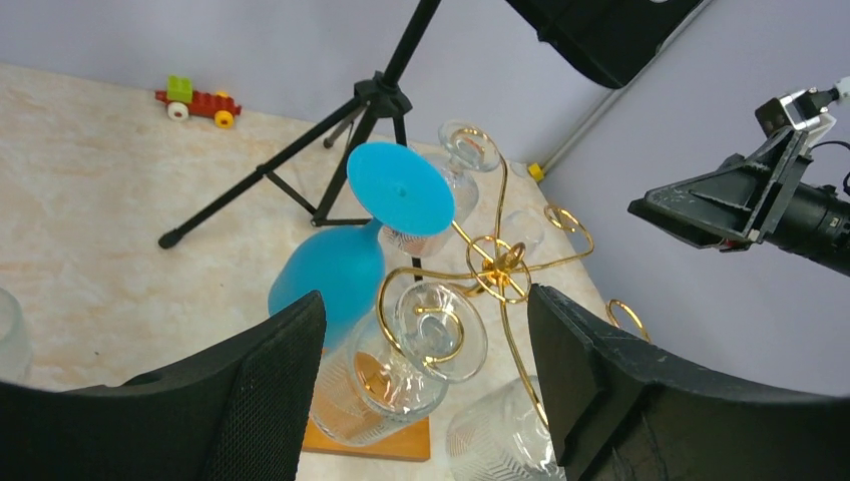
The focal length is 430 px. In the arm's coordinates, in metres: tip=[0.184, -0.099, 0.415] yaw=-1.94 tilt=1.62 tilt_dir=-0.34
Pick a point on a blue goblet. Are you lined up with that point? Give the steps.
Blue goblet: pixel (399, 187)
Going straight down, the gripper lands: below the picture
Gap right in the picture ≈ 0.007 m
Gap up in the picture ≈ 0.123 m
Picture right, in the arm's axes = (cos(yaw), sin(yaw)) = (cos(-1.94), sin(-1.94)) = (-0.361, -0.933)
Picture up, in the arm's axes = (-sin(yaw), cos(yaw)) = (0.933, -0.361)
Move = gap right × picture right + gap up × picture up = 0.007 × (-0.361, -0.933) + 0.123 × (0.933, -0.361) = (0.112, -0.051) m
Goal = tip + move = (0.184, -0.099) + (0.112, -0.051) = (0.296, -0.150) m
Length of the move = √(0.112² + (-0.051)²) = 0.123 m
Lined up (within 0.02 m)? 0.123 ≥ 0.02, so no
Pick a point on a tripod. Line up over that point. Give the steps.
Tripod: pixel (379, 100)
Going straight down, the gripper lands: below the picture
Gap right in the picture ≈ 0.003 m
Gap up in the picture ≈ 0.342 m
Picture right, in the arm's axes = (cos(yaw), sin(yaw)) = (cos(-1.94), sin(-1.94)) = (-0.361, -0.933)
Picture up, in the arm's axes = (-sin(yaw), cos(yaw)) = (0.933, -0.361)
Move = gap right × picture right + gap up × picture up = 0.003 × (-0.361, -0.933) + 0.342 × (0.933, -0.361) = (0.318, -0.126) m
Goal = tip + move = (0.184, -0.099) + (0.318, -0.126) = (0.502, -0.225) m
Length of the move = √(0.318² + (-0.126)²) = 0.342 m
Already lined up (within 0.02 m)? 0.342 ≥ 0.02, so no
